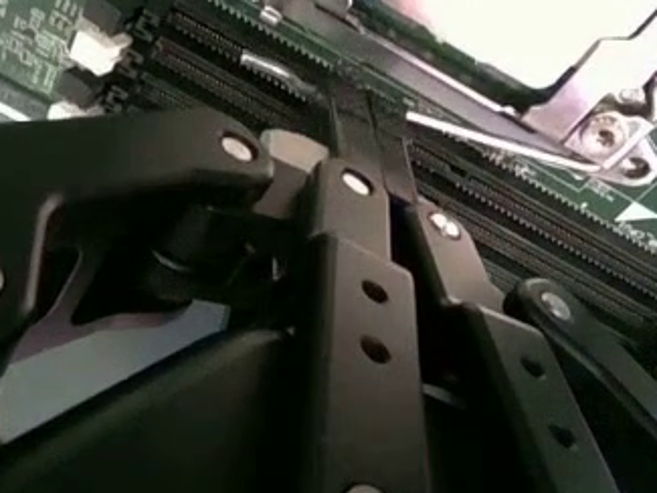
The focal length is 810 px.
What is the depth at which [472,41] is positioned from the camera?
146mm

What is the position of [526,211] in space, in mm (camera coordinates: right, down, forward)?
(43, -8, 177)

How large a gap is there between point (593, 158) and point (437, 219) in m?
0.045

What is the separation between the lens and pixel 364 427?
0.073m

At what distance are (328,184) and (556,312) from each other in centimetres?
3.9

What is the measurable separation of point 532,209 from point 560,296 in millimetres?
53

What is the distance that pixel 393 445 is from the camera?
0.239 feet

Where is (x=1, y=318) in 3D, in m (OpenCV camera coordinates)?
(-0.028, 0.006, 0.069)

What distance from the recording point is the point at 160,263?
107 millimetres

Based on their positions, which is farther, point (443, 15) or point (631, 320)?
point (631, 320)

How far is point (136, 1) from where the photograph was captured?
14.8 centimetres

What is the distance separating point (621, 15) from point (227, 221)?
80 mm

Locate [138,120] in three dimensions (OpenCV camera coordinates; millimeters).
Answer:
(-25, -17, 105)

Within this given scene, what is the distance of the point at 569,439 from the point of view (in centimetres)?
8.7

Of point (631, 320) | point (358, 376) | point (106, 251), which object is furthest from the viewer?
point (631, 320)

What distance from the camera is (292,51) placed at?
0.162m

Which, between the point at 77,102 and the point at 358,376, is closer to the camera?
the point at 358,376

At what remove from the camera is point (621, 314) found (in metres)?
0.189

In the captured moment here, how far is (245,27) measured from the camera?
0.524 feet

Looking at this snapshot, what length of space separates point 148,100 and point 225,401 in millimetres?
110

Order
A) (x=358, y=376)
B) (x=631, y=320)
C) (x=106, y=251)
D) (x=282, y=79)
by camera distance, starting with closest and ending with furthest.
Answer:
(x=358, y=376)
(x=106, y=251)
(x=282, y=79)
(x=631, y=320)

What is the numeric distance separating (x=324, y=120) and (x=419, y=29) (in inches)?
0.98

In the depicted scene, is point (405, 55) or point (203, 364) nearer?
point (203, 364)
